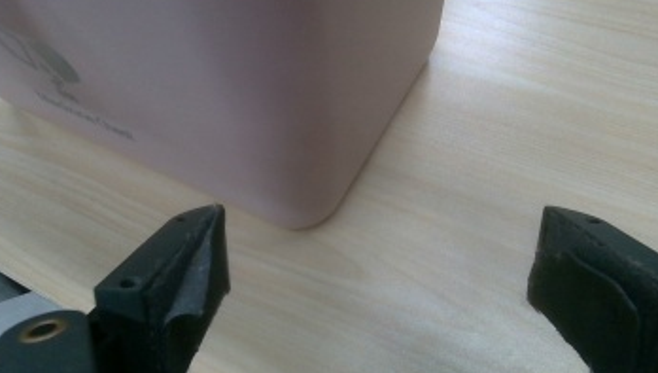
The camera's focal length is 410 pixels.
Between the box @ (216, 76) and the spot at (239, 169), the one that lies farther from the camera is the spot at (239, 169).
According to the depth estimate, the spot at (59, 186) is 8.0 inches from the camera.
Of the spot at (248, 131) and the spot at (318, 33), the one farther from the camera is the spot at (248, 131).
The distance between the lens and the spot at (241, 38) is 3.9 inches.
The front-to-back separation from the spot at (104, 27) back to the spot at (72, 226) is 2.7 inches.
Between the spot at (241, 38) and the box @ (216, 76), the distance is 0.6 inches.
